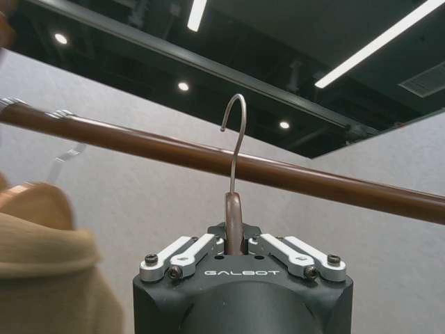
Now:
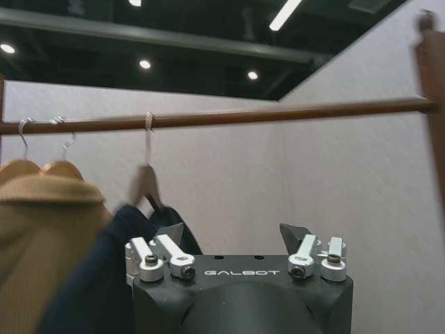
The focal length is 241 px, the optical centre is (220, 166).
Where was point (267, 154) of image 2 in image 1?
[297, 219]
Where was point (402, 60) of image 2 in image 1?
out of view
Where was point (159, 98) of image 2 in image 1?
[191, 121]
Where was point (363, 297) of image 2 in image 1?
out of view
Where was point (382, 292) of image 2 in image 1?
out of view
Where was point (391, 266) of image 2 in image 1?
out of view
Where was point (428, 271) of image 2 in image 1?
out of view
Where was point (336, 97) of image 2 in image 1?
[404, 176]
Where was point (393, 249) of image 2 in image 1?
out of view
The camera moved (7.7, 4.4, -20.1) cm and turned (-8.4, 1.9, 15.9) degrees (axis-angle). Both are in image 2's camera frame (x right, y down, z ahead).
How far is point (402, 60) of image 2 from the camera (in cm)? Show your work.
Match in image 1: out of view, so can't triangulate
Depth ≈ 83.8 cm
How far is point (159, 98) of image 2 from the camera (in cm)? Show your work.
Match in image 1: (191, 121)
Lens distortion: small
Without the rotation = (191, 121) rotated by (8.4, -1.9, -15.9) degrees = (165, 95)
Disparity in x = 165 - 159 = 6 px, too small to triangulate
Depth ≈ 121.5 cm
